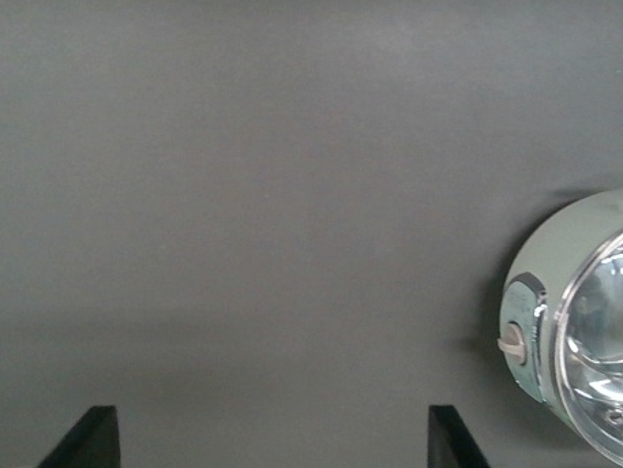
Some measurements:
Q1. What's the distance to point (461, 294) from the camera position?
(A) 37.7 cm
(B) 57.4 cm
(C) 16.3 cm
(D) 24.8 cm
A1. (B)

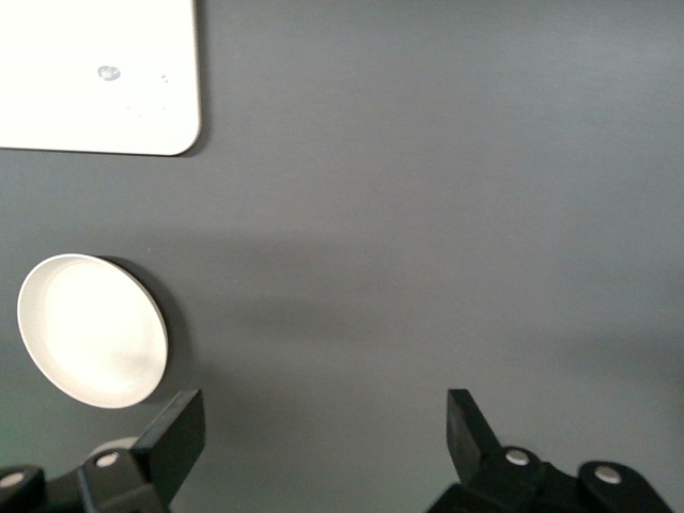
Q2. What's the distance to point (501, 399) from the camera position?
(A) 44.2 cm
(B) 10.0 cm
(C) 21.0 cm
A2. (A)

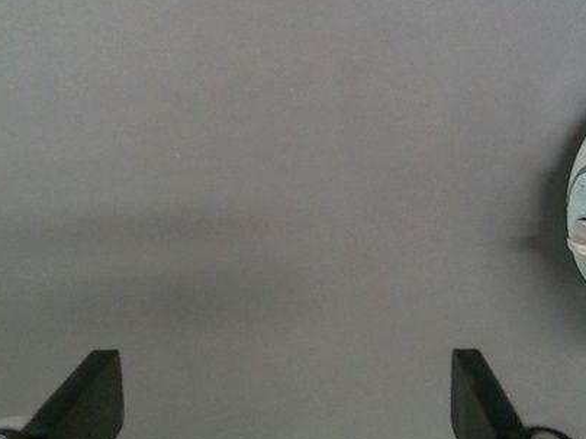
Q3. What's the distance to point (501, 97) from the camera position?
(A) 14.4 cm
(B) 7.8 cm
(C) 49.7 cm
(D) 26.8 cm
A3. (C)

